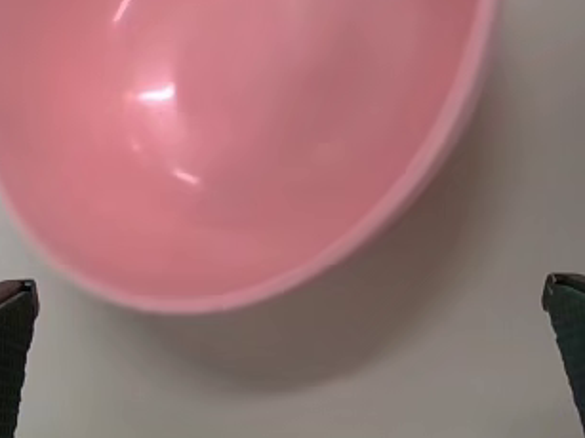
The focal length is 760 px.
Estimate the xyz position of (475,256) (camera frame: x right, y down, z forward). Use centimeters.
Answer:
(4.3, 0.9, 18.3)

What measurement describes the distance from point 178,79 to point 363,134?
0.059 metres

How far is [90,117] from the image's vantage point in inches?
8.35

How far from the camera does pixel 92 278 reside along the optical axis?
179 mm

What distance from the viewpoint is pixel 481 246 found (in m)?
0.183

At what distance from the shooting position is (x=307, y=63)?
200mm

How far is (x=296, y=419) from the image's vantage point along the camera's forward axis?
0.205 m

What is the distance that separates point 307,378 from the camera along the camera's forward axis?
20.4 centimetres

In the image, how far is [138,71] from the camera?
0.216 m

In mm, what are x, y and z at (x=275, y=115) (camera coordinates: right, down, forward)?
(-5, -28, 203)

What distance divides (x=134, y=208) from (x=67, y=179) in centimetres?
2.0

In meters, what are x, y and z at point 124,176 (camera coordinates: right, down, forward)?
(-0.047, -0.012, 0.209)

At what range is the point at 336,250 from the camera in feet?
0.518

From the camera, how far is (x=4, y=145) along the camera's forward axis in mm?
197
